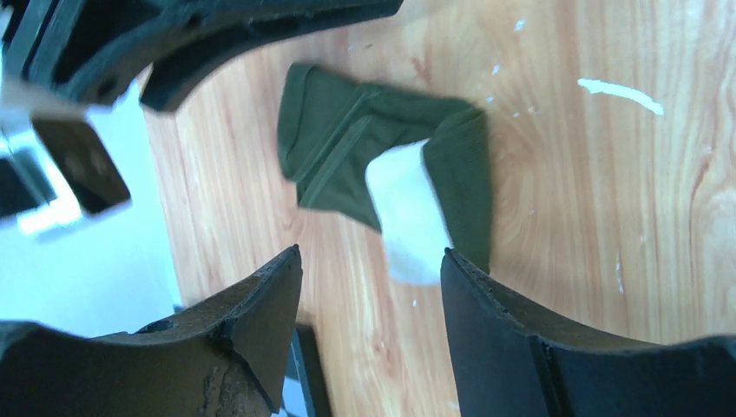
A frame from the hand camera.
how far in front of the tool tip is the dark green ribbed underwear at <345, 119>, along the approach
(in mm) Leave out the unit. 116
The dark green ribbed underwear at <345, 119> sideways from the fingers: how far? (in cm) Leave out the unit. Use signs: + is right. -1.7
